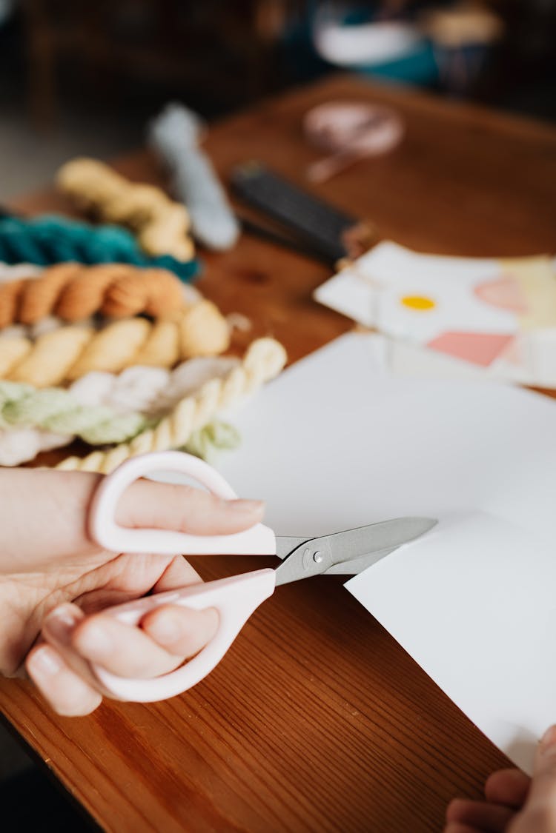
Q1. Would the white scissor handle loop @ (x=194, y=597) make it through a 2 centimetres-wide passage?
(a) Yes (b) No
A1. b

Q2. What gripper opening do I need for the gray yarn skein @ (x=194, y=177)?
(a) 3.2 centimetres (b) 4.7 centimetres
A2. a

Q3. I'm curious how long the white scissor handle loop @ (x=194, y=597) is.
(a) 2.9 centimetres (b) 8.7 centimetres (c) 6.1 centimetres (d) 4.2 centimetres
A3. b

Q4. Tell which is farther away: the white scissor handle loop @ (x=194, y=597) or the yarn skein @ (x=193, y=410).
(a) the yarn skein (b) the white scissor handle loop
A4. a

